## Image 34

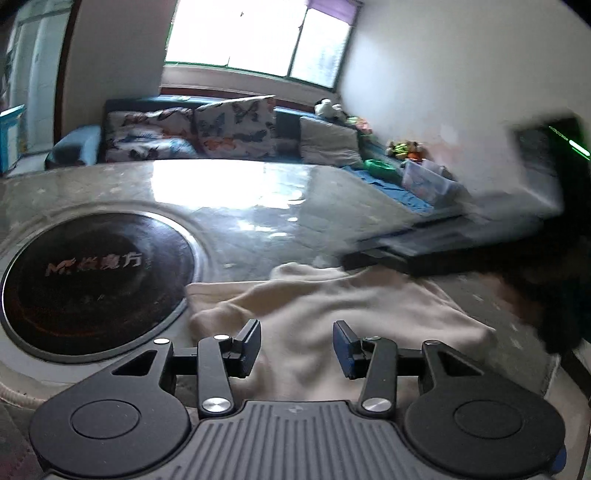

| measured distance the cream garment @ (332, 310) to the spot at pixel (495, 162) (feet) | 7.1 |
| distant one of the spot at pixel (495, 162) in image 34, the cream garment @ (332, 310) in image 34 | spot at pixel (495, 162) in image 34 |
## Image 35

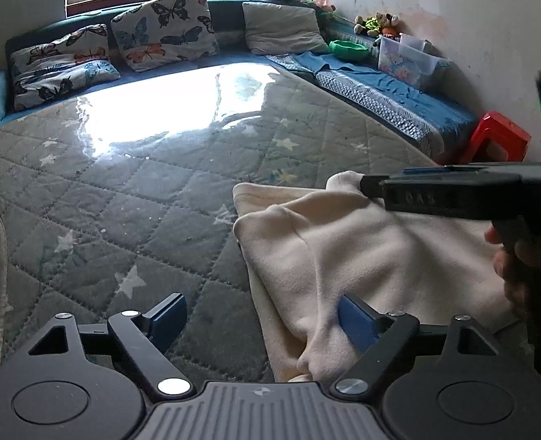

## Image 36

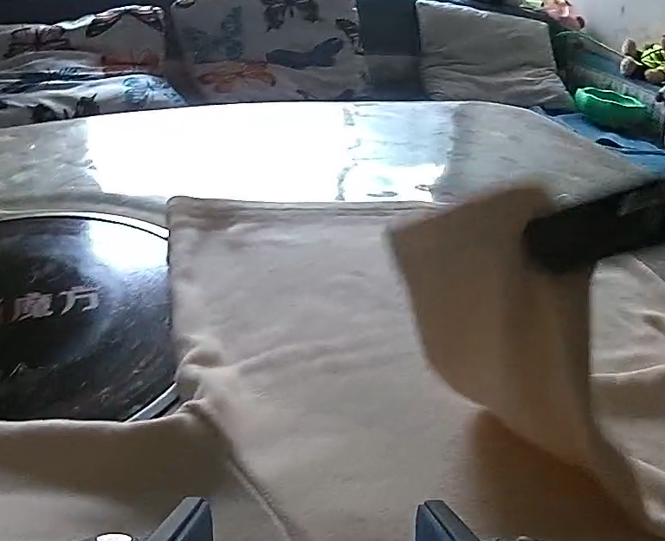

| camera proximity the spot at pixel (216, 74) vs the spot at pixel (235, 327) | spot at pixel (235, 327) |
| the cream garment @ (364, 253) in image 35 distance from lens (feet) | 0.6 |
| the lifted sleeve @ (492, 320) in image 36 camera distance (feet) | 0.6 |
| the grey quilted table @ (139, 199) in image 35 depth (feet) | 0.8 |
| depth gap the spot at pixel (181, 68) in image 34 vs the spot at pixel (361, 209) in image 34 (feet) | 4.6 |
